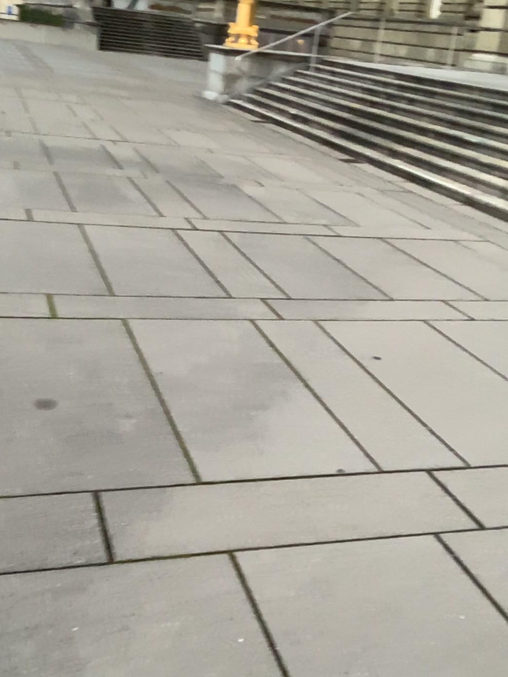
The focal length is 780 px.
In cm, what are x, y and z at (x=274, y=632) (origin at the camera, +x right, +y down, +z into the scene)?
(6, 81, 210)

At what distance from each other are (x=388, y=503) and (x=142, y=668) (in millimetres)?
1209

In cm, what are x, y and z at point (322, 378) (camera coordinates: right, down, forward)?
(33, 20, 381)

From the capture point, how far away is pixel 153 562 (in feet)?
7.62

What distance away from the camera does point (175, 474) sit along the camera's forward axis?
2814 mm

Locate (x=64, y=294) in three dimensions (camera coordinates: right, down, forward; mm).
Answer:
(-1080, -251, 4445)

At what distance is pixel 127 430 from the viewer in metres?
3.07

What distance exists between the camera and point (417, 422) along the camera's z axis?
3485 mm

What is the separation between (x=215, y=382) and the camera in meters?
3.60

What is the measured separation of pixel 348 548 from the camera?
2533mm

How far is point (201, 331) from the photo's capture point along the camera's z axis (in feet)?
13.7

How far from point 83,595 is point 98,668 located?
0.28 meters

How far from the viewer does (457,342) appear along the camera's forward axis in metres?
4.54

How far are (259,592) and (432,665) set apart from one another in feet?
1.71

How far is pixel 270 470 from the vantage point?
2.93 m

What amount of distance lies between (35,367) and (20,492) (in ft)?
3.40
